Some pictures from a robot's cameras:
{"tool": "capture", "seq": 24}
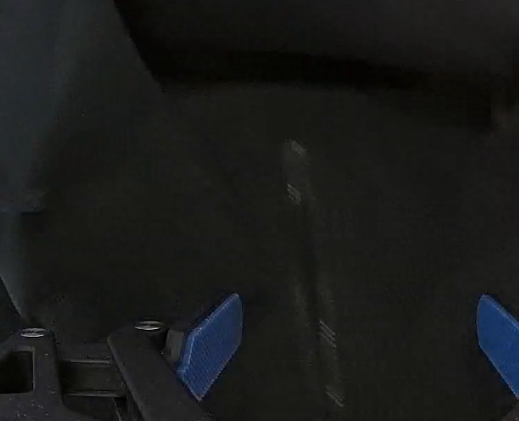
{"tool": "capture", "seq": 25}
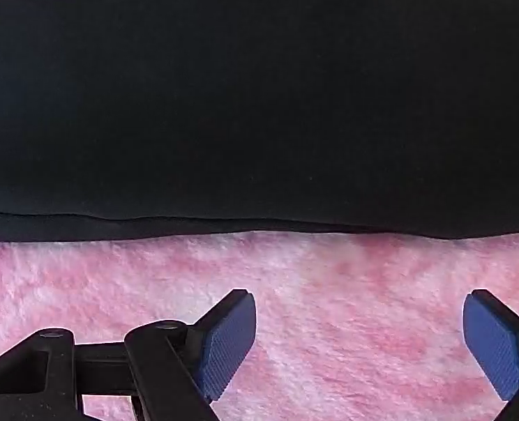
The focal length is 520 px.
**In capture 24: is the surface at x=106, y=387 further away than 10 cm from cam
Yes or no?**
no

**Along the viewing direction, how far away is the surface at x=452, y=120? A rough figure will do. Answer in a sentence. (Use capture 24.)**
The surface at x=452, y=120 sits 27 cm from the camera.

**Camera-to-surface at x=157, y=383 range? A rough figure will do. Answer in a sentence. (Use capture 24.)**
As far as I can tell, the surface at x=157, y=383 is 8 cm from the camera.

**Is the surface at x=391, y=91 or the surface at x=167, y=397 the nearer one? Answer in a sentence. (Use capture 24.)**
Checking the surface at x=391, y=91 against the surface at x=167, y=397, the one with less depth is the surface at x=167, y=397.

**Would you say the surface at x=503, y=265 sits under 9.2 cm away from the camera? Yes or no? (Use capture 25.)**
no

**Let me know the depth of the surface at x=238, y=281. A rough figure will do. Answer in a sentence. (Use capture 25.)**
The depth at the surface at x=238, y=281 is 17 cm.

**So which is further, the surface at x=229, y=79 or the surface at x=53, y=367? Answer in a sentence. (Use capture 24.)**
Between the surface at x=229, y=79 and the surface at x=53, y=367, the greater distance from the camera belongs to the surface at x=229, y=79.

